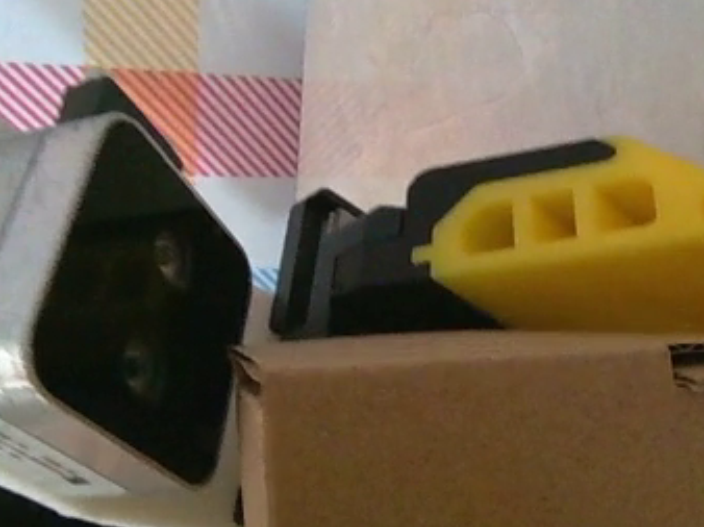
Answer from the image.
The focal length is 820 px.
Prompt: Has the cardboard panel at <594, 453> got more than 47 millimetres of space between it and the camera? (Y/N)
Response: Y

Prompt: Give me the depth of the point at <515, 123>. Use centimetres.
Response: 32.0 centimetres

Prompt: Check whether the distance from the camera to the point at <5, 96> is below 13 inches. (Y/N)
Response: N

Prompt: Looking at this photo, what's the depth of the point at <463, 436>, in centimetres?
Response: 8.7 centimetres

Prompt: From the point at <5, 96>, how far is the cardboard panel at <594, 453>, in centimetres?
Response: 65.2 centimetres

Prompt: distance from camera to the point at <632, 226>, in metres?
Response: 0.140 metres

